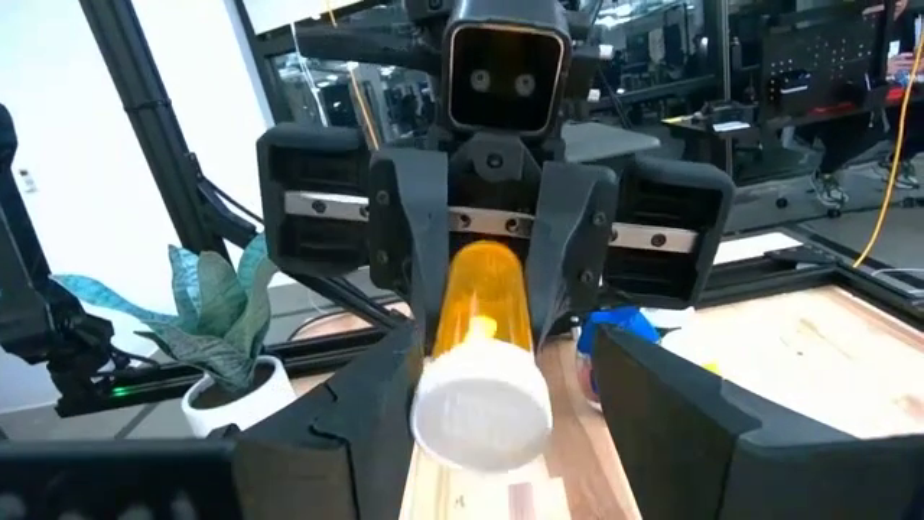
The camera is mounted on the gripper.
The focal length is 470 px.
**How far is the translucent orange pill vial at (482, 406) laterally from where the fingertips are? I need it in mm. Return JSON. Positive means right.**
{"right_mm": -8}

